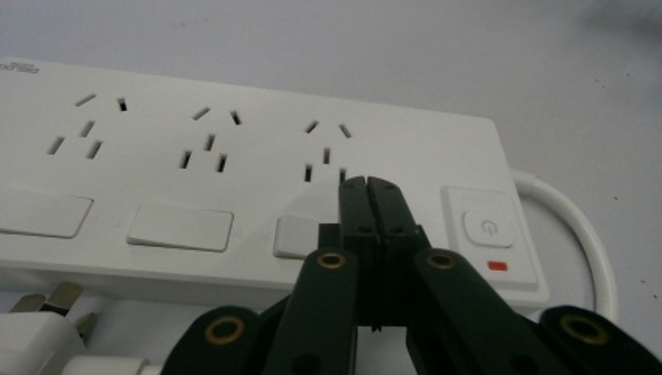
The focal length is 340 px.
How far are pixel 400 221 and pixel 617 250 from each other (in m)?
0.135

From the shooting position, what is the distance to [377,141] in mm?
138

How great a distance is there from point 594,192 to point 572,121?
5.3 centimetres

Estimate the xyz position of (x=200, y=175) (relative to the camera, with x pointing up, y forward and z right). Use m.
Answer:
(0.004, 0.117, -0.045)

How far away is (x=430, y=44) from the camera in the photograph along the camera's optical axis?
0.746ft

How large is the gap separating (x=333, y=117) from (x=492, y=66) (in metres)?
0.142

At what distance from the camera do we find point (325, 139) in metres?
0.134

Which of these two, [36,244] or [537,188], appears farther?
[537,188]

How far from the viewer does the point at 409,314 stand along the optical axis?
76 mm

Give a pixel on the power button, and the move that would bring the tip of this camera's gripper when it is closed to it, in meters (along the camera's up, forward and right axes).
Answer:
(487,227), offset (-0.006, 0.005, 0.045)

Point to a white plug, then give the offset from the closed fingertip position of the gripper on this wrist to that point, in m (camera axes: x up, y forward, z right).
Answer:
(49, 328), offset (-0.026, -0.033, -0.077)

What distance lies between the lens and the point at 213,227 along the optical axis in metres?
0.107

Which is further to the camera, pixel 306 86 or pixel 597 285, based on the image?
pixel 306 86

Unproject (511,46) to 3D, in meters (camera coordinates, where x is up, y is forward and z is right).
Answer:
(0.101, 0.240, 0.128)

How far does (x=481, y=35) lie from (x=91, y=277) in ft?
0.877

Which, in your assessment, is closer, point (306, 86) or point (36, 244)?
point (36, 244)

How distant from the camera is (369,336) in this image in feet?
0.351

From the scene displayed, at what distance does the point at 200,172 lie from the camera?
0.387 feet

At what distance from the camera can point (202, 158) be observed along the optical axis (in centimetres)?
12.1
